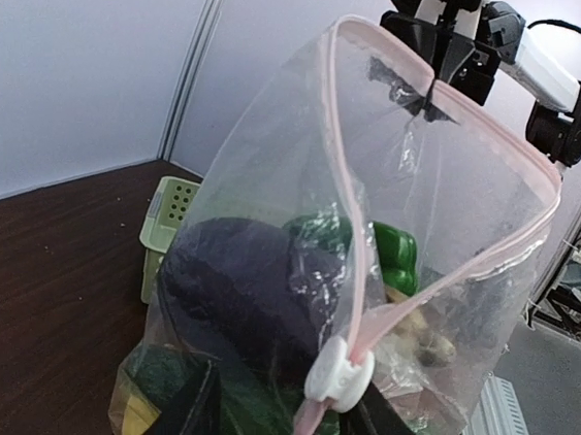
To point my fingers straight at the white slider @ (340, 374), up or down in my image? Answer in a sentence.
Camera frame says up.
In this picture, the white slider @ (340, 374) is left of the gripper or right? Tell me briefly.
Looks like right.
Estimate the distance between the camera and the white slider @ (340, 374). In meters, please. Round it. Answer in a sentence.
The camera is 0.07 m from the white slider @ (340, 374).
